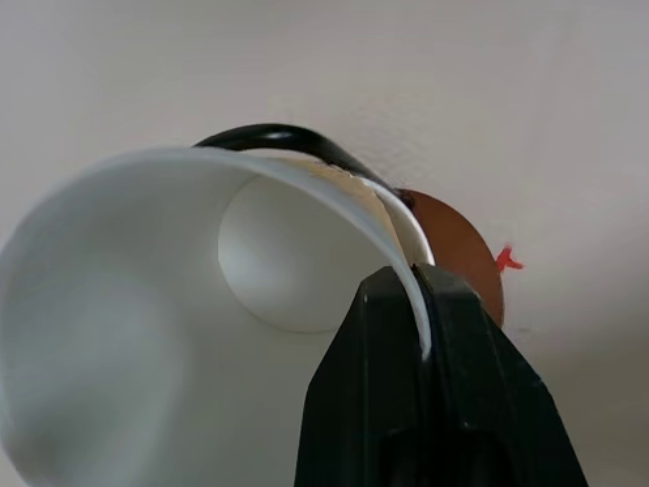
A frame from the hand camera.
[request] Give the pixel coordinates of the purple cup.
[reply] I don't see the purple cup anywhere in the frame.
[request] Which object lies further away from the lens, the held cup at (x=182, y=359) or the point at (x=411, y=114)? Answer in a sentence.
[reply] Measured from the camera, the farther of the held cup at (x=182, y=359) and the point at (x=411, y=114) is the point at (x=411, y=114).
